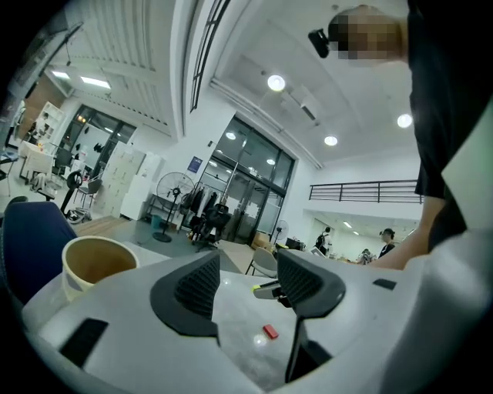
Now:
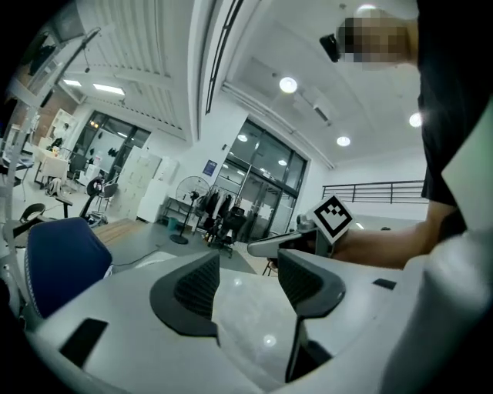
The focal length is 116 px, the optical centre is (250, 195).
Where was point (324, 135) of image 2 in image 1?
[312, 135]
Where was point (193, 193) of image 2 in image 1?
[177, 190]
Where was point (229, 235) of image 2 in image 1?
[213, 233]
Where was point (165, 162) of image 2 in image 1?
[149, 158]
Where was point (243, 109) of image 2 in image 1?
[231, 106]
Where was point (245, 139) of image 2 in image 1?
[233, 137]
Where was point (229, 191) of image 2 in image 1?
[214, 189]
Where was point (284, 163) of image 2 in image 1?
[272, 162]
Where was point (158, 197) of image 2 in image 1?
[141, 194]
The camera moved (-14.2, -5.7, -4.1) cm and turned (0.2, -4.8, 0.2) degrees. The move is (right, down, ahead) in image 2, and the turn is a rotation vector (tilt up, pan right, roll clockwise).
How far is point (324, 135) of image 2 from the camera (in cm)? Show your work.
In image 1: (312, 135)
Lens distortion: too large to triangulate
Estimated depth: about 447.5 cm
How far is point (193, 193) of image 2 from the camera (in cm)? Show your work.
In image 1: (177, 190)
Lens distortion: too large to triangulate
Estimated depth: about 234.5 cm
